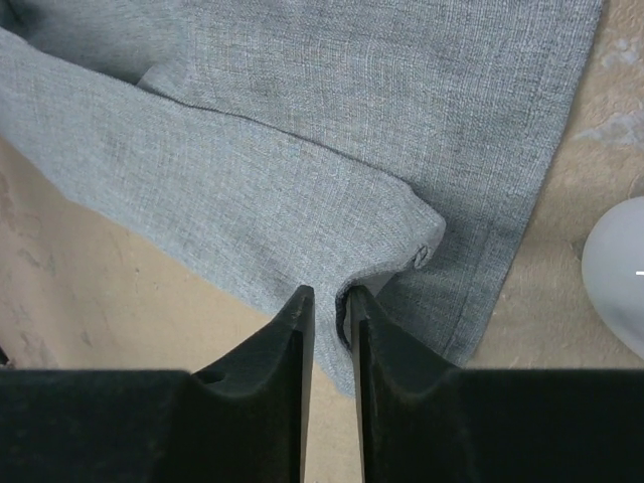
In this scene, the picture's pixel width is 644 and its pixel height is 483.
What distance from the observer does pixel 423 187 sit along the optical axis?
16.6cm

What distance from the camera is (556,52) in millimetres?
128

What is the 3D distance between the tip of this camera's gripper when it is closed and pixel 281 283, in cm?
7.1

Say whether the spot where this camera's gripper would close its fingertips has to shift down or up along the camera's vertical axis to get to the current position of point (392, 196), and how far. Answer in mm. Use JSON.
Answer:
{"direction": "up", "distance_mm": 35}

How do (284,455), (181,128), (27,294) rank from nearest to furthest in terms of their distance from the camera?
(284,455)
(181,128)
(27,294)

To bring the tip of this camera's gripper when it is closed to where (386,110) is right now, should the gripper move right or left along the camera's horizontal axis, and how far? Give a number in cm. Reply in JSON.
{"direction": "right", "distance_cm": 2.1}

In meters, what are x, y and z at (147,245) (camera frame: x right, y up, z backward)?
(-0.113, -0.002, -0.288)

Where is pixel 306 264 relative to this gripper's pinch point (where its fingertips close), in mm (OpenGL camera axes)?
(-11, 7, -56)

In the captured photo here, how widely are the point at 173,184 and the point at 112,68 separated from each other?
2.72 inches

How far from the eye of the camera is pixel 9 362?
55.4 centimetres

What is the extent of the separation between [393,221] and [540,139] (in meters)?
0.060

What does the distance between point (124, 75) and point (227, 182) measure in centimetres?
8.3

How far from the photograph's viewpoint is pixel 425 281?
0.176 meters

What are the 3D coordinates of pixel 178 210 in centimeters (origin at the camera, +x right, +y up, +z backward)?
(-7.8, 1.7, -24.0)

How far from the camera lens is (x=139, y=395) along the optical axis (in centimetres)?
3.3

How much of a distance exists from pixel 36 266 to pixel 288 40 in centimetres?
35.7

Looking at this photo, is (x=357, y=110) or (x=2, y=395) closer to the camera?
(x=2, y=395)

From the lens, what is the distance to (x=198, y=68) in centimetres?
18.9

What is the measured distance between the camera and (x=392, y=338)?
0.310 ft

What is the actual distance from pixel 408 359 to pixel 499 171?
0.094m

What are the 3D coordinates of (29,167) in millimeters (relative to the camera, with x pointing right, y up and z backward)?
(-229, 58, -348)

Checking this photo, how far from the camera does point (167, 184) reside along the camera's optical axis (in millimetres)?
239

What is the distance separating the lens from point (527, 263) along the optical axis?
15.4 centimetres

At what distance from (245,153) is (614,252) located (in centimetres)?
15.4

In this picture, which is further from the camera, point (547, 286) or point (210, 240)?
point (210, 240)

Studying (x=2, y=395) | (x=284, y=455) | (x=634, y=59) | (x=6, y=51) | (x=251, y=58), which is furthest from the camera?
(x=6, y=51)

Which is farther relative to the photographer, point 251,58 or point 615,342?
point 251,58
